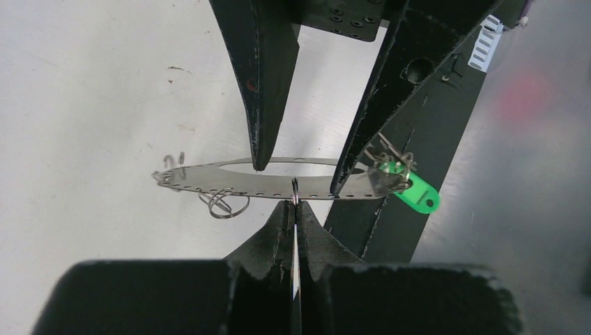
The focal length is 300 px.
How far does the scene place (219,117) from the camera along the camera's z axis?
35.7 centimetres

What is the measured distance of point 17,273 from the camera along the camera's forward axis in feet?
1.120

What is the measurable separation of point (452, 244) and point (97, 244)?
1.461 ft

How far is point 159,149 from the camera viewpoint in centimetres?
35.1

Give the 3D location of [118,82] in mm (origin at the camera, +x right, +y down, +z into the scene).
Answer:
(-206, -99, 341)

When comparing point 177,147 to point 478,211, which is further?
point 478,211

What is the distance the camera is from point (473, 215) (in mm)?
407

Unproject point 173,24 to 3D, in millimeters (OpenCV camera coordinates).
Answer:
(-144, -166, 343)

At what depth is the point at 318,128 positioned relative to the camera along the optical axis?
372mm

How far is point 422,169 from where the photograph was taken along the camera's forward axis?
0.393 metres

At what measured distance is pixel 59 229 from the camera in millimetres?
344

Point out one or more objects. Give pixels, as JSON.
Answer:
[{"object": "keyring", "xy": [219, 215]}, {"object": "split ring", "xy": [295, 190]}]

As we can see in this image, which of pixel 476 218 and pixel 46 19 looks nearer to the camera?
pixel 46 19

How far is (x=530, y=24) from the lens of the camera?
40.1cm

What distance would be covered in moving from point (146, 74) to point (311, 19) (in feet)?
0.884

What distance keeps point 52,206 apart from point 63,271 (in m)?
0.076

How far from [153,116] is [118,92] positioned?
4.7 cm
